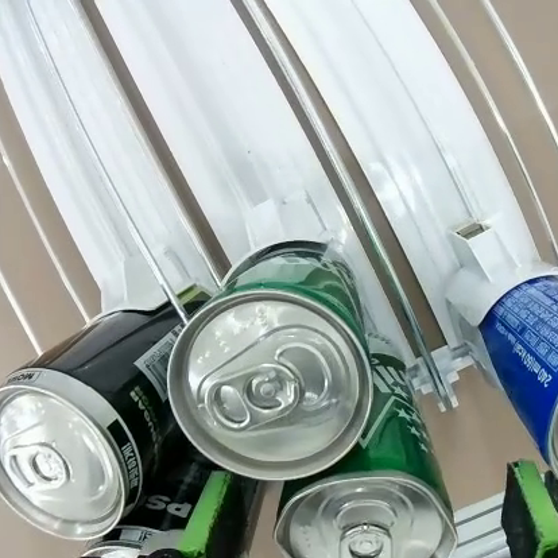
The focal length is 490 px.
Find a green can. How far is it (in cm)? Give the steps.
Pixel: (270, 369)
Edges: (168, 376), (367, 350)
Size in the image = √((367 − 168)² + (376 − 350)²) = 201 px
Real size ≈ 4.9 cm
Depth = focal length × real size ÷ size in the image = 490 × 4.9 ÷ 201 = 11.9 cm
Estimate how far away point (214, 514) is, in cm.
12.4
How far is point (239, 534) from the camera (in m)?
0.134
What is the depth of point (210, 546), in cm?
11.1
